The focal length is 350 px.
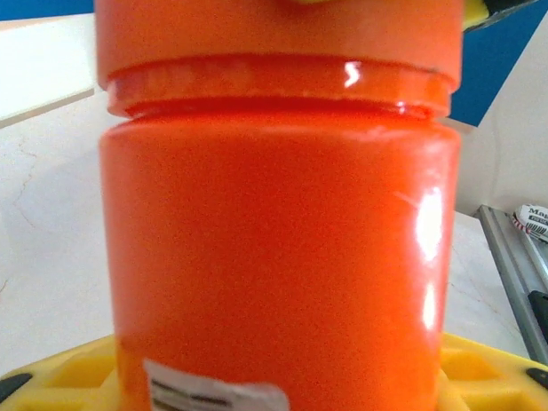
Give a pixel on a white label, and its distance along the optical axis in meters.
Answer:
(218, 399), 0.051 meters

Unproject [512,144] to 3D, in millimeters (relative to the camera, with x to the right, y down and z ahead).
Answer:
(385, -99, 560)

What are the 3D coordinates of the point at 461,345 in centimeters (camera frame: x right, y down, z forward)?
(3.9, 2.9, 7.2)

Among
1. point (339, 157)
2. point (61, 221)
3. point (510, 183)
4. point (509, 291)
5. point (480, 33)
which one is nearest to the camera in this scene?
point (339, 157)

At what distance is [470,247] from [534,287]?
89 mm

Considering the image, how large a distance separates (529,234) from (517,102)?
21.0 centimetres

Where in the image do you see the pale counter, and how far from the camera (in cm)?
[40, 241], 33.8 cm

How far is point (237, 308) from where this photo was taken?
0.048m

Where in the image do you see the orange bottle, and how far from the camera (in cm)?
[280,258], 4.6 cm

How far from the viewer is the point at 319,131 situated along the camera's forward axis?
44mm

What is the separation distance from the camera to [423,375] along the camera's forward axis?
55 mm

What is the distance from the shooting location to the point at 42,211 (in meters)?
0.369

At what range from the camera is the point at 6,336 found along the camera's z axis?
0.260m

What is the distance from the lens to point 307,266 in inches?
1.84

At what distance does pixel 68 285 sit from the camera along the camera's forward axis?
0.307m

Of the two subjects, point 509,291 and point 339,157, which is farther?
point 509,291

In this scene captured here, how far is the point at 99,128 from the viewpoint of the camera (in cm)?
53.3

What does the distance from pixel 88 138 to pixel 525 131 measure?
668mm

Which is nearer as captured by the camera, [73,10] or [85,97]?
[73,10]
